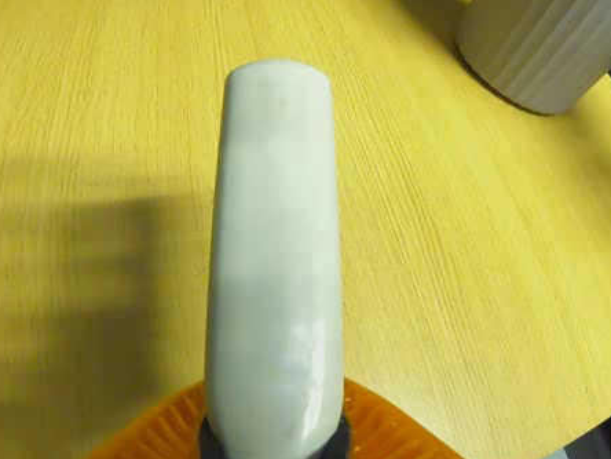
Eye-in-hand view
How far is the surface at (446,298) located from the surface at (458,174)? 13.1 centimeters.
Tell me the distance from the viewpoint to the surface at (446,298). 30.3 centimeters.
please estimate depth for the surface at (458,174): 36.7 centimeters.
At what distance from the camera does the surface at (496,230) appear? 34.7 centimeters.
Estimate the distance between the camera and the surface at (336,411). 11.3 centimeters.
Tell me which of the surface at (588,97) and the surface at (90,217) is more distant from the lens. The surface at (588,97).
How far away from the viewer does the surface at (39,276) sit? 23.4 centimeters.
